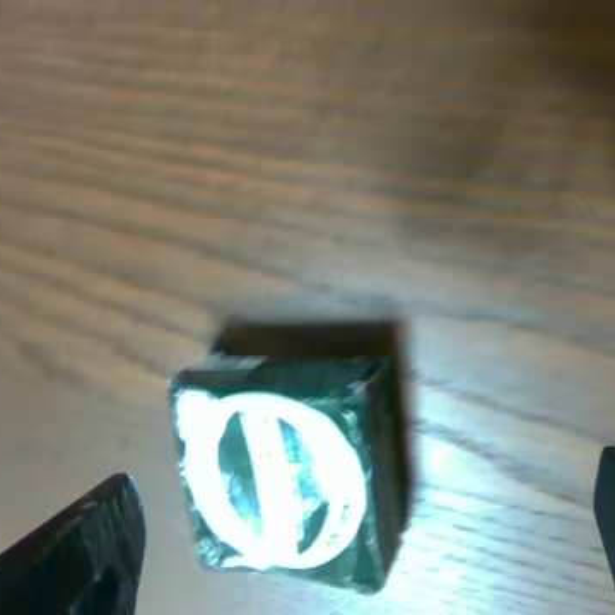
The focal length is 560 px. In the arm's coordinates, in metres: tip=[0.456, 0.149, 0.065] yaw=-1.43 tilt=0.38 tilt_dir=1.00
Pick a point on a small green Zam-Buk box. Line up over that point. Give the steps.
Small green Zam-Buk box: at (286, 426)
Going straight down, the gripper lands at: (425, 379)
Offset right in the image ≈ -0.033 m
Offset up in the image ≈ -0.009 m
Image right, in the arm's axes = (cos(yaw), sin(yaw)) = (cos(-1.43), sin(-1.43)) = (0.140, -0.990)
Image up, in the arm's axes = (-sin(yaw), cos(yaw)) = (0.990, 0.140)
Move = offset right × image right + offset up × image up = -0.033 × (0.140, -0.990) + (-0.009) × (0.990, 0.140) = (-0.014, 0.031) m
Goal = tip + move = (0.456, 0.149) + (-0.014, 0.031) = (0.442, 0.180) m
Distance to move = √((-0.014)² + 0.031²) = 0.034 m
Lined up to begin with (within 0.02 m)? 0.034 ≥ 0.02, so no
